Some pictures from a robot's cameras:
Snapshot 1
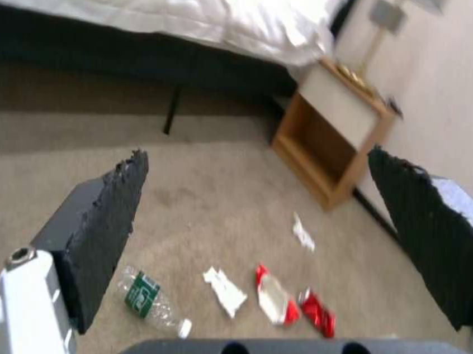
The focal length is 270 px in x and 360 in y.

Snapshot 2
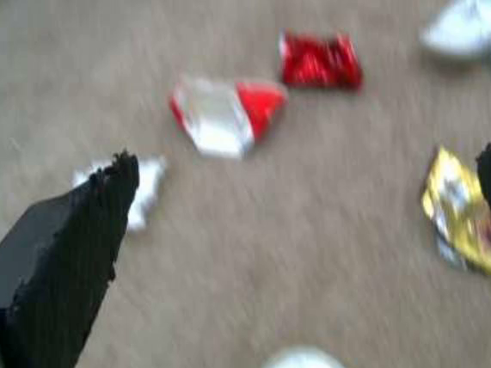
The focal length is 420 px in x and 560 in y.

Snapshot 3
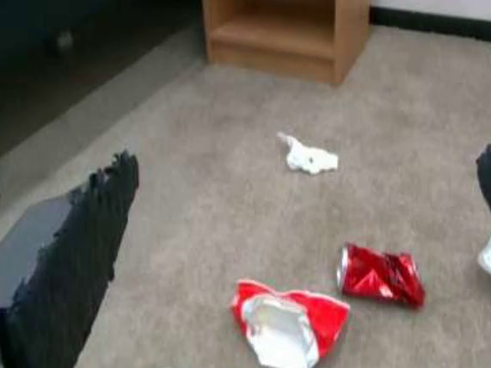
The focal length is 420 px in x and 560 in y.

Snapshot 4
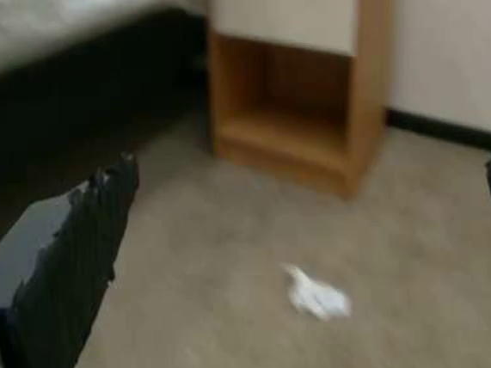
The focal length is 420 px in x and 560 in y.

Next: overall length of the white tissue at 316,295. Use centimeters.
11.8
